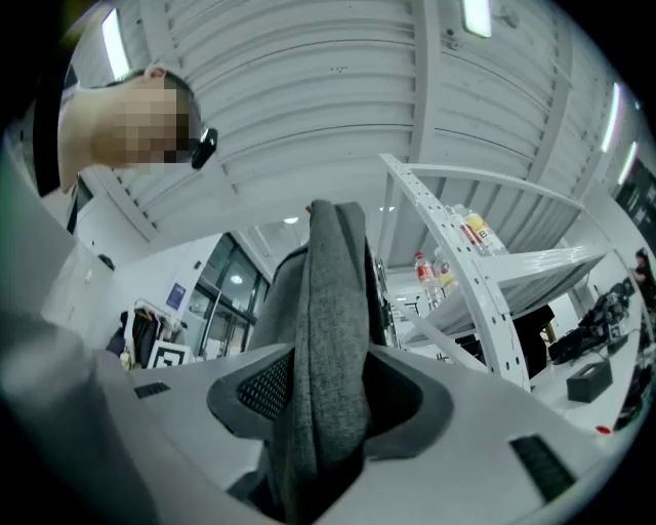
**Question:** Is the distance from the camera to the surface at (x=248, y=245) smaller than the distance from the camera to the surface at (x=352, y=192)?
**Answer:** No.

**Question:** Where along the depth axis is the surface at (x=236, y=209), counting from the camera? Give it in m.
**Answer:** 1.39 m.

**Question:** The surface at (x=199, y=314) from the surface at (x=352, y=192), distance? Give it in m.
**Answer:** 3.95 m.

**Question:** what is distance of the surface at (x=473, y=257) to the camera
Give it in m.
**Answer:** 0.19 m.

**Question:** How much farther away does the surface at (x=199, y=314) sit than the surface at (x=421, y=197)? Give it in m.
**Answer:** 2.56 m.

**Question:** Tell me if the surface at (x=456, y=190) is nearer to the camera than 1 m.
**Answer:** Yes.

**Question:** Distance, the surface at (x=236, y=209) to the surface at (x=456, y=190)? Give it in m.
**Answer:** 1.73 m.

